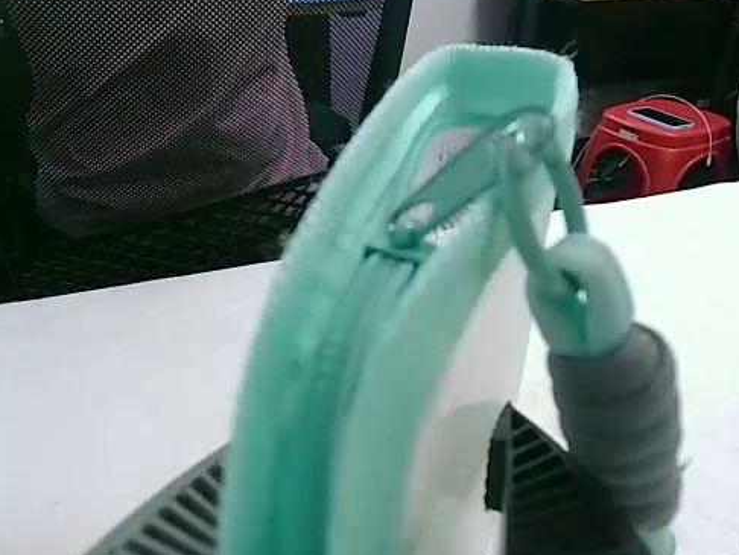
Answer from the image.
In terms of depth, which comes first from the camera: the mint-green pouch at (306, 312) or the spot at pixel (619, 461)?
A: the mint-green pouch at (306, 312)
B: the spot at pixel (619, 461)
A: the mint-green pouch at (306, 312)

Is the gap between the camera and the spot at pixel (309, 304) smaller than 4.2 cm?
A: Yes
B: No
B: No

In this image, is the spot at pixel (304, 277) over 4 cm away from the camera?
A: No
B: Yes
B: Yes

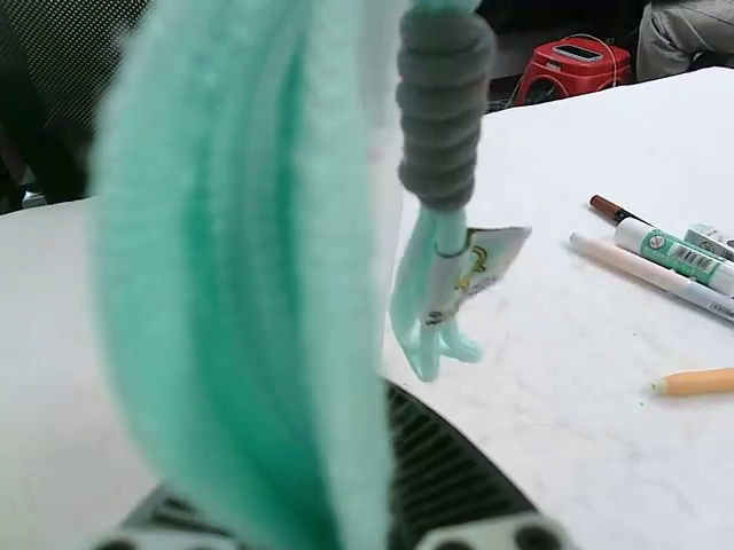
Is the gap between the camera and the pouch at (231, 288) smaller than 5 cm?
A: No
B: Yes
A: No

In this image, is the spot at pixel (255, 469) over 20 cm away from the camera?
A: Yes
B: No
B: No

